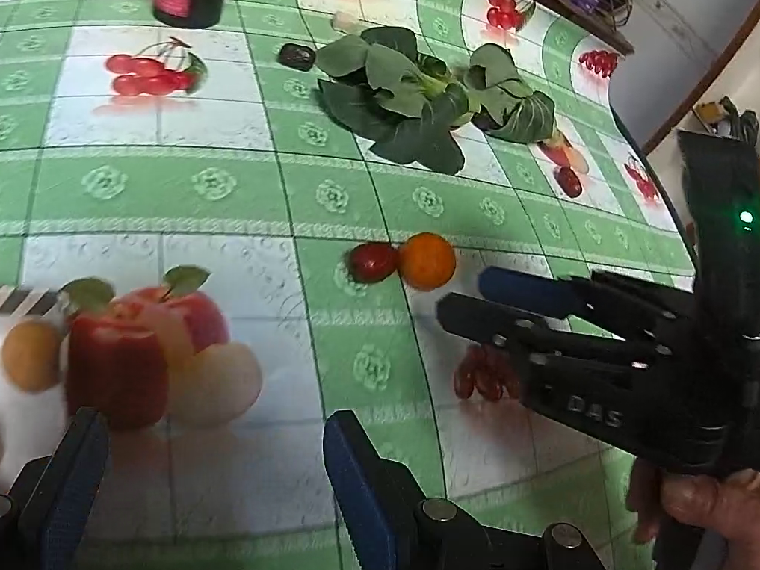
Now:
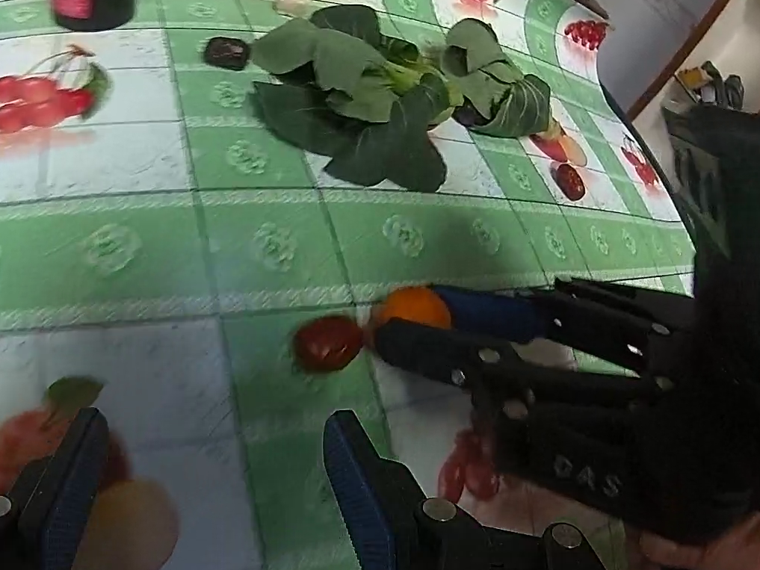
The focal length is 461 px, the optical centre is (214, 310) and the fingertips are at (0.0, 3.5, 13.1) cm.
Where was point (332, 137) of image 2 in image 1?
[376, 126]
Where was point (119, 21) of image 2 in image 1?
[209, 22]
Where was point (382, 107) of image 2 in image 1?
[416, 106]
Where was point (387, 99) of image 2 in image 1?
[419, 101]
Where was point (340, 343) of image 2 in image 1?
[381, 260]
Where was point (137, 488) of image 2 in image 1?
[230, 350]
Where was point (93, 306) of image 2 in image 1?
[201, 220]
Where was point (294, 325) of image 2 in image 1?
[347, 249]
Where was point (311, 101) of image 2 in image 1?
[361, 98]
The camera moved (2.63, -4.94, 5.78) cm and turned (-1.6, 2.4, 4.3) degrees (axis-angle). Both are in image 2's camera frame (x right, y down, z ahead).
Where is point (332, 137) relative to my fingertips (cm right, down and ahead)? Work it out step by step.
In image 1: (376, 126)
Lens distortion: too large to triangulate
Estimated depth ≈ 22.0 cm
Right of the camera ≈ 6.1 cm
Down from the camera ≈ -8.9 cm
From the fingertips = (right, down, depth) - fingertips = (6.1, -8.9, 22.0) - (0.0, 3.5, 13.1) = (6.1, -12.4, 8.9) cm
Between the fingers? no
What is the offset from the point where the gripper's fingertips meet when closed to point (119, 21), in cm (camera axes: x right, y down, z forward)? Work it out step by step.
In image 1: (209, 22)
Lens distortion: too large to triangulate
Estimated depth ≈ 24.9 cm
Right of the camera ≈ -6.1 cm
Down from the camera ≈ -18.6 cm
From the fingertips = (right, down, depth) - fingertips = (-6.1, -18.6, 24.9) - (0.0, 3.5, 13.1) = (-6.1, -22.1, 11.8) cm
Between the fingers? no
